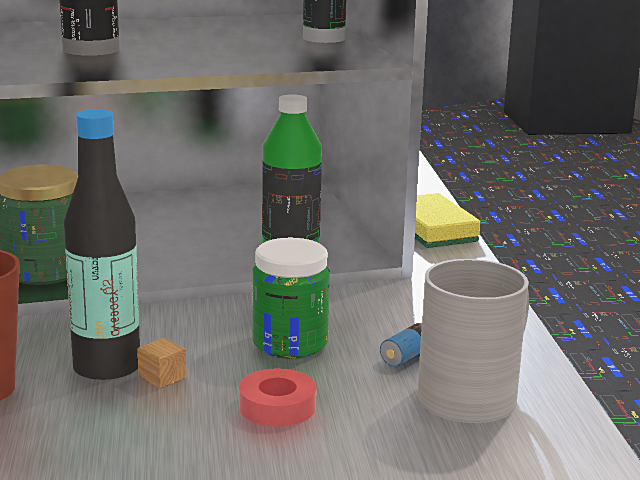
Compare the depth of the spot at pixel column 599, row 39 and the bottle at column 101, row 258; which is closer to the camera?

bottle at column 101, row 258

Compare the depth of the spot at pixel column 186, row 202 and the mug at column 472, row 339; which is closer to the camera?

mug at column 472, row 339

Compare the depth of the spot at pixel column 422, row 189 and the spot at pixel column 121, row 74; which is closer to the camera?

spot at pixel column 121, row 74

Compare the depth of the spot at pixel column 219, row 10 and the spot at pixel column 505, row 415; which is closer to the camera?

spot at pixel column 505, row 415

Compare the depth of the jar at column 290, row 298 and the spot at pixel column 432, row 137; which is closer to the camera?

jar at column 290, row 298

